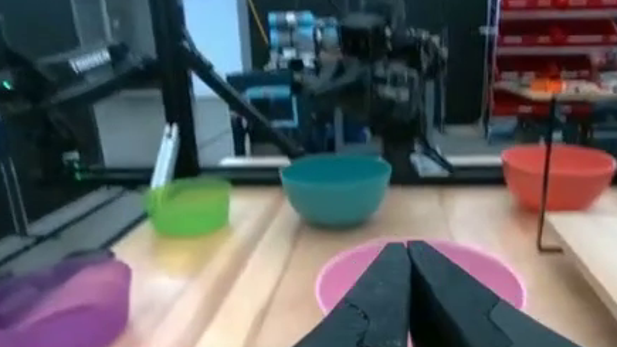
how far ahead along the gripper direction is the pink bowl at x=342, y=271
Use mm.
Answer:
224 mm
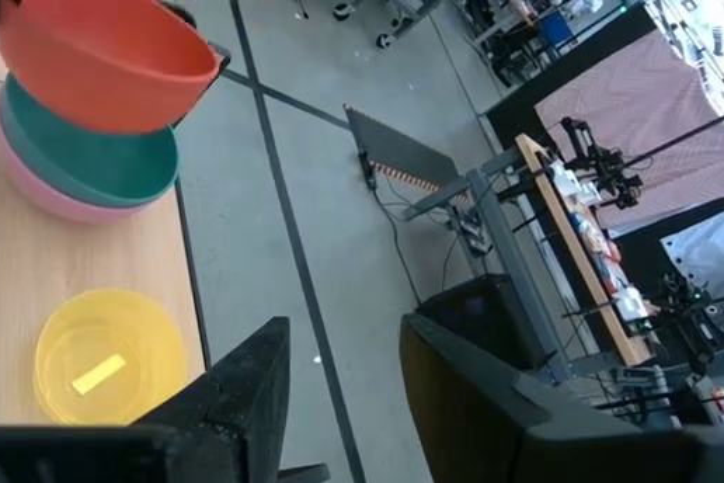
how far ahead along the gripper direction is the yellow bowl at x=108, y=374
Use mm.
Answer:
225 mm
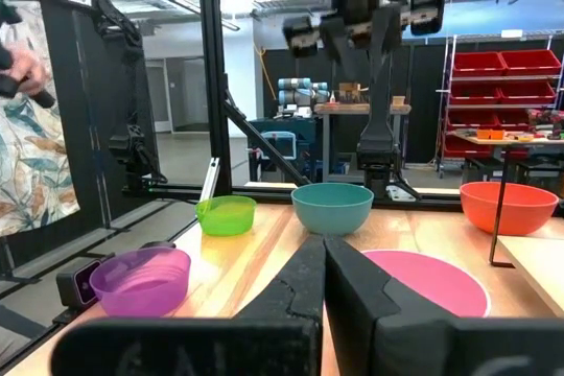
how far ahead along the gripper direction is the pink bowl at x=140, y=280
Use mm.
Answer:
285 mm
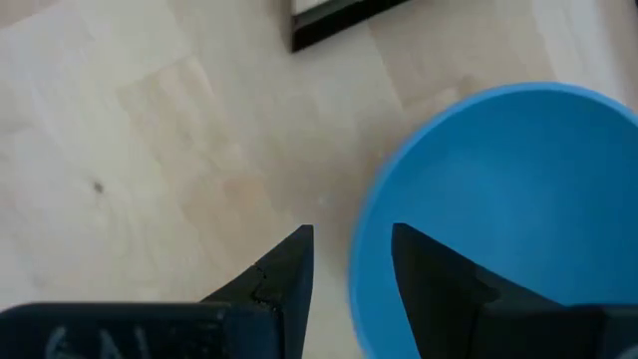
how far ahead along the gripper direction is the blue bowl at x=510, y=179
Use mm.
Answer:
78 mm
